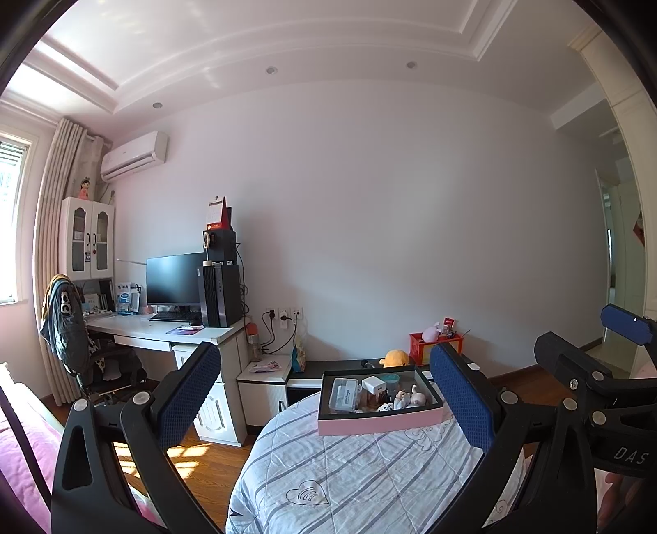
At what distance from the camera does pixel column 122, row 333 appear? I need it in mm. 1197
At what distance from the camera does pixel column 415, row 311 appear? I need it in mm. 1643
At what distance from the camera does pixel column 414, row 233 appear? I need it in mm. 1645
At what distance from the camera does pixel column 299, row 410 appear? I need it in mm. 572
